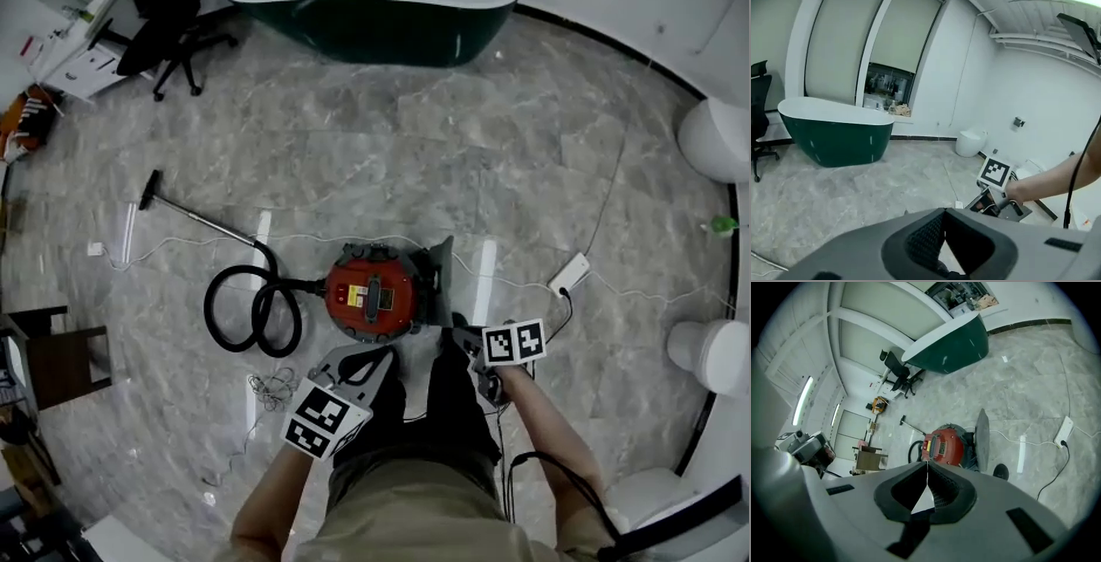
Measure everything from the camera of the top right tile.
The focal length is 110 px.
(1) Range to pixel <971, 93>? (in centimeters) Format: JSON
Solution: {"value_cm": 220.4}
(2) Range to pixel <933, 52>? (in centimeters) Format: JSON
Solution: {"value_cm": 155.3}
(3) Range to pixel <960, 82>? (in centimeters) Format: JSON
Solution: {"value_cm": 199.6}
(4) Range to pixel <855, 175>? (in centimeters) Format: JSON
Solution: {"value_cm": 108.6}
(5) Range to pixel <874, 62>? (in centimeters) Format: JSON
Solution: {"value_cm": 144.1}
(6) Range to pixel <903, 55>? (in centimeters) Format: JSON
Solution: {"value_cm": 155.3}
